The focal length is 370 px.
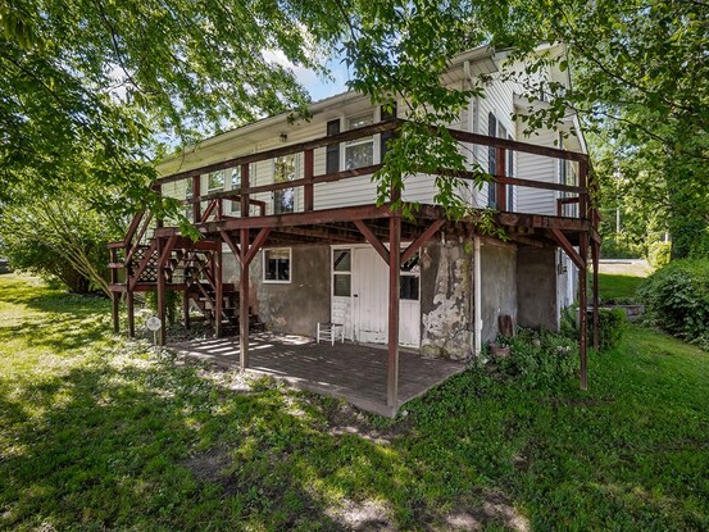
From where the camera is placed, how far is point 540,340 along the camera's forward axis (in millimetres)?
7719

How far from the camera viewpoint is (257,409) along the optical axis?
5.03 m

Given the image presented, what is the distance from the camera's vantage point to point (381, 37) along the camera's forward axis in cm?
398

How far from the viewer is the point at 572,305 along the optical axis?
12418 millimetres

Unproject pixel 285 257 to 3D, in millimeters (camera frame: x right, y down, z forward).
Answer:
(-1803, -236, 9952)

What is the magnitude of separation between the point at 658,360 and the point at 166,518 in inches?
344

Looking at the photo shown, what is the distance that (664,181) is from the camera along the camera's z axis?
4.77 metres

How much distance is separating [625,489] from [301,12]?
7.18 metres

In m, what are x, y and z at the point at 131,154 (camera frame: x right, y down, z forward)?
(-2.83, -1.42, 4.92)

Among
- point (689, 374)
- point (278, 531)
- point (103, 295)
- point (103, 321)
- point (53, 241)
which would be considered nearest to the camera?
point (278, 531)

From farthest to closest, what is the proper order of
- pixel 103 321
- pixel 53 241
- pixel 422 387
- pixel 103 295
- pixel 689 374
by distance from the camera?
pixel 103 295 → pixel 53 241 → pixel 103 321 → pixel 689 374 → pixel 422 387

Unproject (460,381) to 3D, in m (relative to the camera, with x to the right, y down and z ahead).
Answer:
(1.68, 1.81, 5.73)

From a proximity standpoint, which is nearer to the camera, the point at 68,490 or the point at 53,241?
the point at 68,490

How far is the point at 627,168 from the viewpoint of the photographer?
4446 millimetres

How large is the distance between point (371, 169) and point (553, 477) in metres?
3.78

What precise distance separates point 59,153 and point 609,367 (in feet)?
30.5

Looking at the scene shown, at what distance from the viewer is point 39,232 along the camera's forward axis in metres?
14.0

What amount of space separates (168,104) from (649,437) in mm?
9142

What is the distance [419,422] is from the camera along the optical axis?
4542mm

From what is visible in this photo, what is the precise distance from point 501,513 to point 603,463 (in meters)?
1.43

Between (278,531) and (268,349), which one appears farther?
(268,349)

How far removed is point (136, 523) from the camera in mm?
3058

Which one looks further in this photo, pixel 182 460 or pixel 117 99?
pixel 117 99
